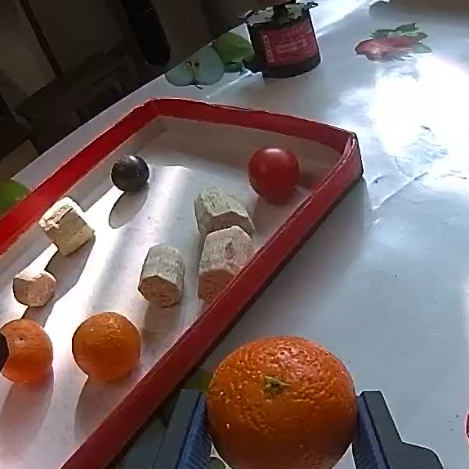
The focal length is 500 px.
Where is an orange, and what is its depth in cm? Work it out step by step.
Location: (280, 399)
Opposite edges: (207, 411), (355, 411)
Size in the image = 355 − 207 = 148 px
Physical size ≈ 3.4 cm
Depth = focal length × physical size / size in the image = 500 × 3.4 / 148 = 11.5 cm
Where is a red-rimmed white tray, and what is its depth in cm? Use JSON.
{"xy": [3, 452], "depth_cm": 22.8}
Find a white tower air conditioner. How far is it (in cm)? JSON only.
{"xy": [171, 24], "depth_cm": 183.1}
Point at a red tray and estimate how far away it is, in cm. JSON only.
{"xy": [167, 370], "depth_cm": 21.4}
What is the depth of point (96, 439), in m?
0.191
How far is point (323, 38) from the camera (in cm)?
47.3
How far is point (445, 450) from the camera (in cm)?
18.3
